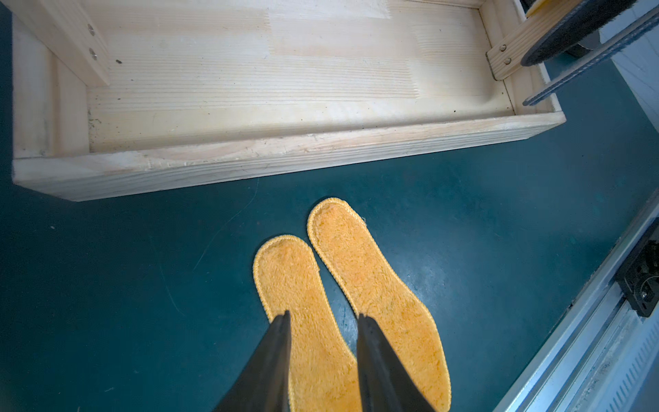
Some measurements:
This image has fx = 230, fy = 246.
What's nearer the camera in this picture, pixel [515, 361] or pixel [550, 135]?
pixel [515, 361]
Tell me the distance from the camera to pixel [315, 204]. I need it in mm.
247
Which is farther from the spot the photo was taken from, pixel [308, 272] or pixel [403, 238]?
pixel [403, 238]
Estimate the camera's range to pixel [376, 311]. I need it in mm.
237
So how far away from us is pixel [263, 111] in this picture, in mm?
246
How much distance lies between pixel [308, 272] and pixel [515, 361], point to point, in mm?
276
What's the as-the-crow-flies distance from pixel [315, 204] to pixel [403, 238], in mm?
110
